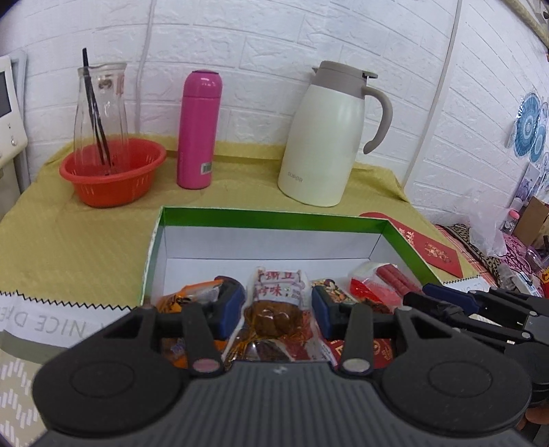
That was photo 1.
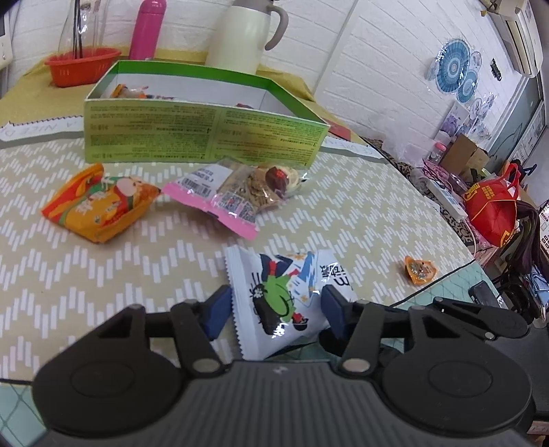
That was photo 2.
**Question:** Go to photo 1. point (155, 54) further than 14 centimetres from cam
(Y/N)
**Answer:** Y

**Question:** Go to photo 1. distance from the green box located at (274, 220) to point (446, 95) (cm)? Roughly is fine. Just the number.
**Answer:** 61

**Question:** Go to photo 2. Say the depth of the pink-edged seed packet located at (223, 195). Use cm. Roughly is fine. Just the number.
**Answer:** 18

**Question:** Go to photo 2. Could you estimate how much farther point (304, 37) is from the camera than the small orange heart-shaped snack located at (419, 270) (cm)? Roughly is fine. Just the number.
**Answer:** 35

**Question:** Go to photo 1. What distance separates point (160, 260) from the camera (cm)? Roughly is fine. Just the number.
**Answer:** 23

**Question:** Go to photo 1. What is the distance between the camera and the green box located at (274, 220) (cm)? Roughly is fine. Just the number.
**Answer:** 28

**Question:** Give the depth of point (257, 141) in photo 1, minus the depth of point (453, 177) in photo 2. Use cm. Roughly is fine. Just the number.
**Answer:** -56

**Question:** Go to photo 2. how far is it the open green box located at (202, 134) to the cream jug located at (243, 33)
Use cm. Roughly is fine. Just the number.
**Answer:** 40

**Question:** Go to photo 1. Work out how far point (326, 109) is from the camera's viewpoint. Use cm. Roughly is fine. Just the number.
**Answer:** 38

